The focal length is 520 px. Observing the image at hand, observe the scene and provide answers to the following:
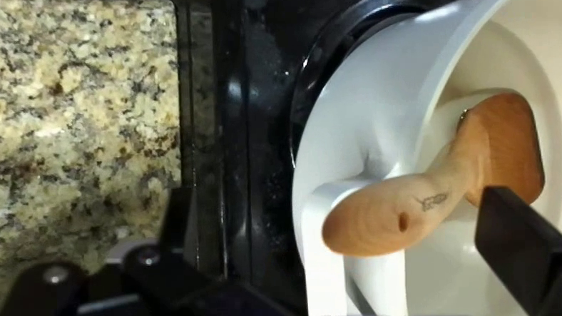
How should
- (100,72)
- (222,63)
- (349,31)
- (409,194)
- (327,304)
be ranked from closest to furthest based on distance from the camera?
(409,194) < (327,304) < (222,63) < (100,72) < (349,31)

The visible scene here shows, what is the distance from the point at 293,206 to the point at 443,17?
12.6 cm

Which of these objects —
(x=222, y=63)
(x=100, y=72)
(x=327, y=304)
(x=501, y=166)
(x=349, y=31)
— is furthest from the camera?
(x=501, y=166)

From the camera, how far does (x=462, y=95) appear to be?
0.358 m

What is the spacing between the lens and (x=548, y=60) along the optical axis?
0.360 m

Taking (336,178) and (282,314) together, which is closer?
(282,314)

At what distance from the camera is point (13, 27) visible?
28.3 centimetres

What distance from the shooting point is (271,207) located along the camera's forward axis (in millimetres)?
316

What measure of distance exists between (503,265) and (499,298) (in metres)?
0.265

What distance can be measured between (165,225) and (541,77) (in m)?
0.327

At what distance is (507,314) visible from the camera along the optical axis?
38.2cm

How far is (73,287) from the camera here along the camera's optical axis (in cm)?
10.0

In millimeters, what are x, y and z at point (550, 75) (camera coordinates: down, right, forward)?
(-56, 181, 369)

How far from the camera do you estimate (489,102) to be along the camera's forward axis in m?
0.355

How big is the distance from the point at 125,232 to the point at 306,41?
0.538ft

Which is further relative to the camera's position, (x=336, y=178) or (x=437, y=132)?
(x=437, y=132)

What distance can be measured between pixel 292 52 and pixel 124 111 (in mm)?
110

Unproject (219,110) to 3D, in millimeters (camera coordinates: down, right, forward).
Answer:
(-26, -35, 291)

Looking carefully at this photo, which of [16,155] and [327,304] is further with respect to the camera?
[16,155]

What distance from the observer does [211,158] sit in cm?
30.1

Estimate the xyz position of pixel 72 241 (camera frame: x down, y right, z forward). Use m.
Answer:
(0.051, -0.126, 0.309)

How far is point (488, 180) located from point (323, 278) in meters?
0.190

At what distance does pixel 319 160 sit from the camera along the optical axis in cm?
27.3
